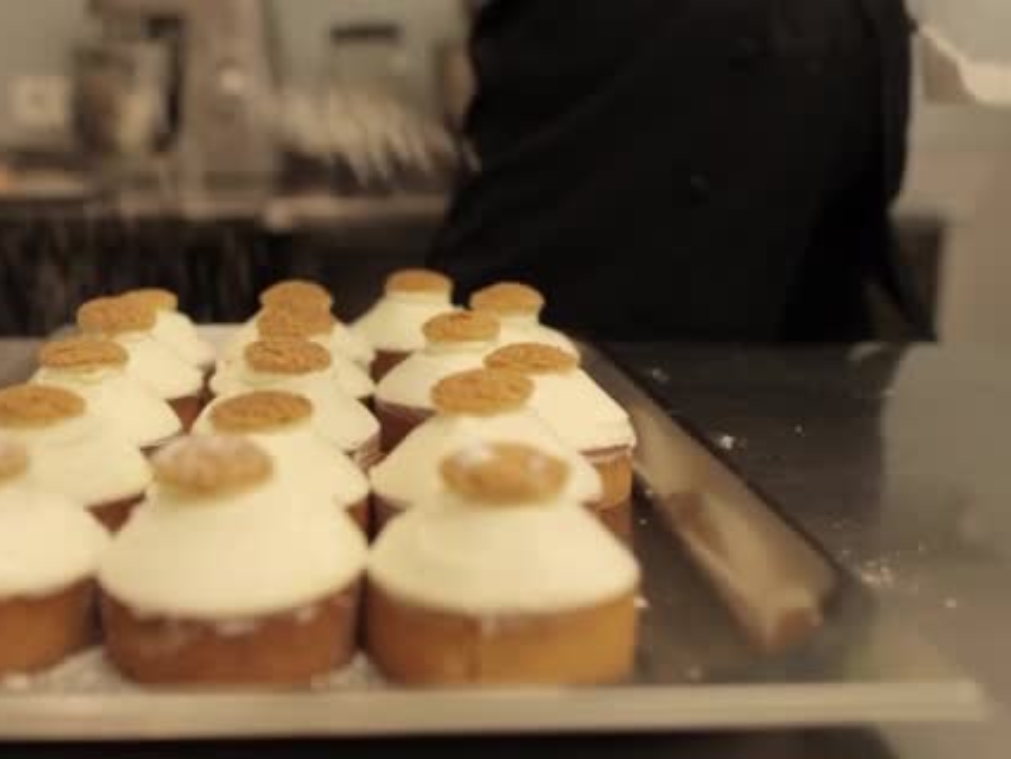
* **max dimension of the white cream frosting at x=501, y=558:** 0.08 m
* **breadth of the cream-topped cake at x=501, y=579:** 0.08 m
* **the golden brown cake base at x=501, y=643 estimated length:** 0.08 m
